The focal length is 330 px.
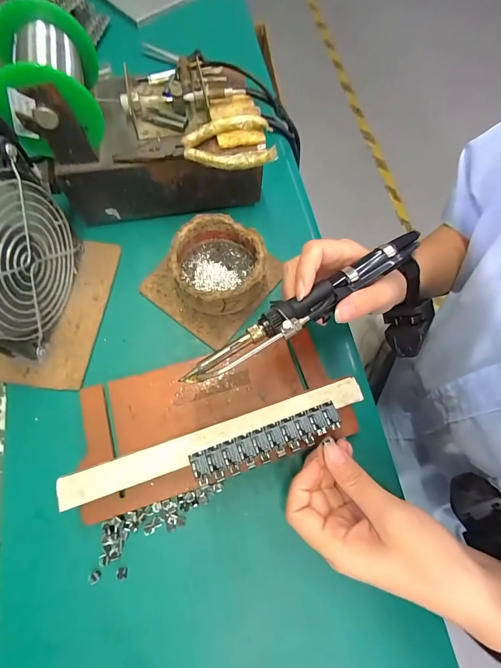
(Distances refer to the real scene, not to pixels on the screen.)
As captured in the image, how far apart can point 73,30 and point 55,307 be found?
21.0cm

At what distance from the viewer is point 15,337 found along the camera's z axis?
24.4 centimetres

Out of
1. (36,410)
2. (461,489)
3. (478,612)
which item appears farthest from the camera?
(36,410)

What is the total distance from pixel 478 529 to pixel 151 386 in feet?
0.871

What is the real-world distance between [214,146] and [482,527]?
1.191ft

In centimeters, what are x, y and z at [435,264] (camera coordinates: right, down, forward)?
(19.1, -7.2, 34.3)

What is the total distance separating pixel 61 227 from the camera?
0.279m

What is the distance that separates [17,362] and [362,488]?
28.6 cm

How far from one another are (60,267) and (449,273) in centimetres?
37.4

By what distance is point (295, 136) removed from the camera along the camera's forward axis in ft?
1.287

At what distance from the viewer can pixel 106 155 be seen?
274mm

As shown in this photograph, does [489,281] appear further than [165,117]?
No

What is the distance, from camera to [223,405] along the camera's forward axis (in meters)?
0.274

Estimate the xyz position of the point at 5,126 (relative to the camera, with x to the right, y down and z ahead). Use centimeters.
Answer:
(-16.2, -13.7, 21.9)

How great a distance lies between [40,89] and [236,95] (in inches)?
6.18

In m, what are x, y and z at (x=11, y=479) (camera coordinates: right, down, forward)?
(-0.184, 0.112, 0.255)

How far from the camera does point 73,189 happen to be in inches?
11.42

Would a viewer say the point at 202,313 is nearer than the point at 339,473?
No

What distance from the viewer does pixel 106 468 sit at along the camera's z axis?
8.82 inches

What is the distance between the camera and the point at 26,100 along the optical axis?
0.223 meters

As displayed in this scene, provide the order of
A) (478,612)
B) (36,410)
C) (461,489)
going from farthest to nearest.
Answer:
(36,410) > (461,489) > (478,612)

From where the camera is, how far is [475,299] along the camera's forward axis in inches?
10.24

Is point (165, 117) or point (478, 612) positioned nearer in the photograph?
point (478, 612)
